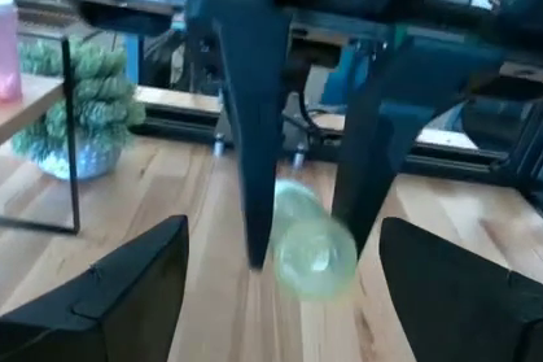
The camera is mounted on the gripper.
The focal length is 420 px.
Operator: Relative to the gripper's current aim, how far over and up or down is the bottle at (x=310, y=253), in m?
Robot: 0.006 meters right and 0.012 meters down
Operator: In the direction the gripper is pointing, how far off is the bottle at (x=310, y=253), in m?
Robot: 0.011 meters
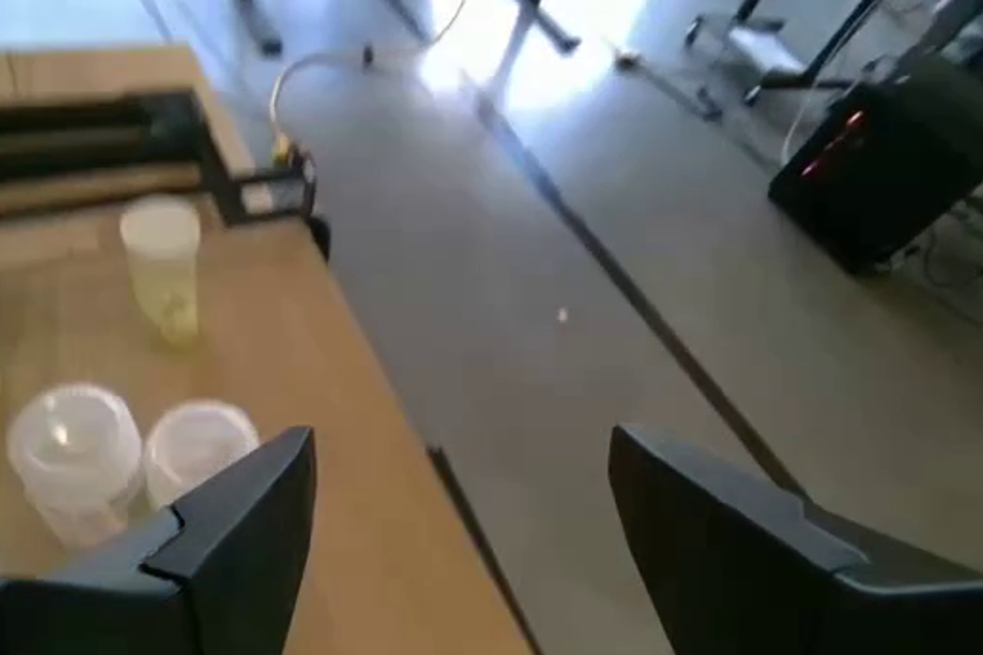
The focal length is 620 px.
Operator: Relative to the gripper's current aim, how far over and up or down is the bottles, in m?
Robot: 0.102 meters left and 0.032 meters down
Operator: In the direction the gripper is pointing, how far off is the bottles, in m?
Robot: 0.048 meters
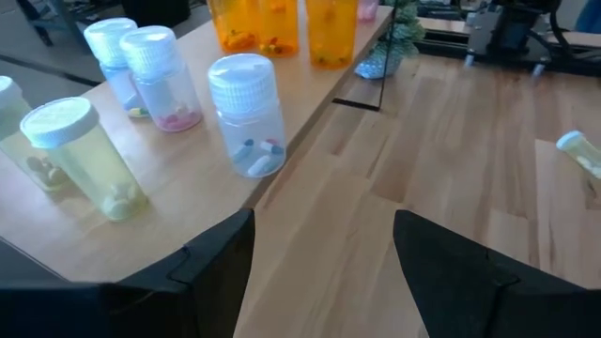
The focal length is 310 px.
Operator: Relative to the gripper's current aim, how far over and up or down is the crowded bottles, in m?
Robot: 0.038 meters left and 0.031 meters up
Operator: In the direction the gripper is pointing, how far off is the crowded bottles, in m?
Robot: 0.054 meters
